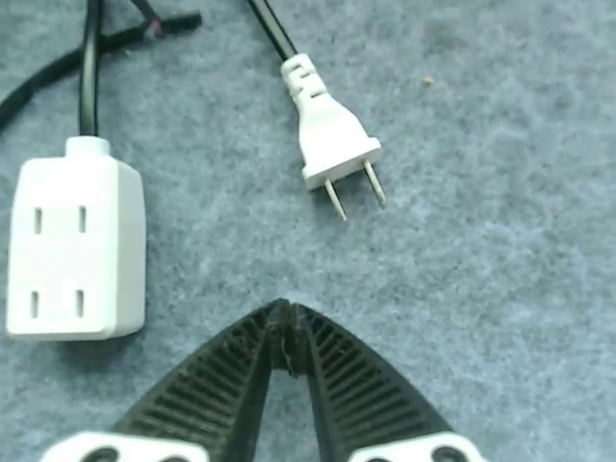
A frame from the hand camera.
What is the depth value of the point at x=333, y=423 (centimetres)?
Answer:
8.3 centimetres.
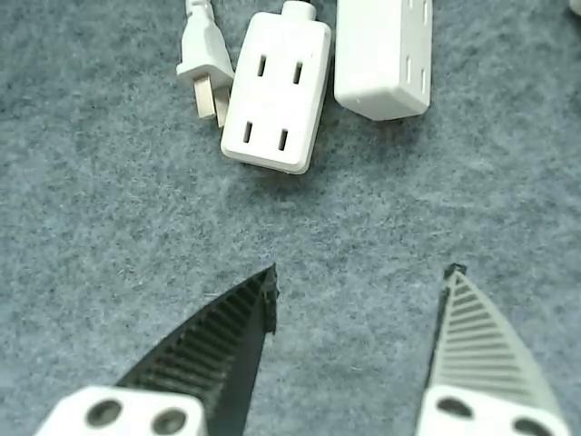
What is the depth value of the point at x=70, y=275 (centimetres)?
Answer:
17.2 centimetres.
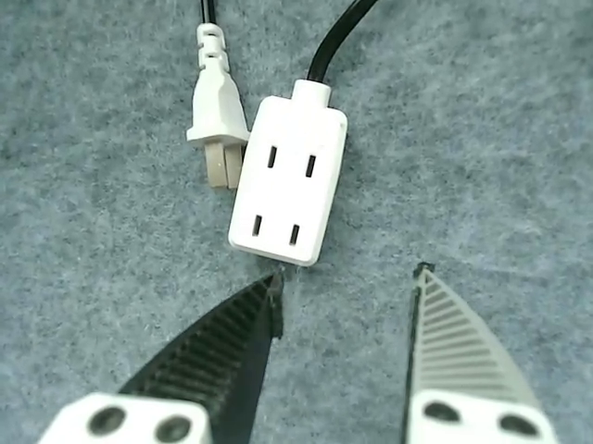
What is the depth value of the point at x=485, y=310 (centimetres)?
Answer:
14.4 centimetres.
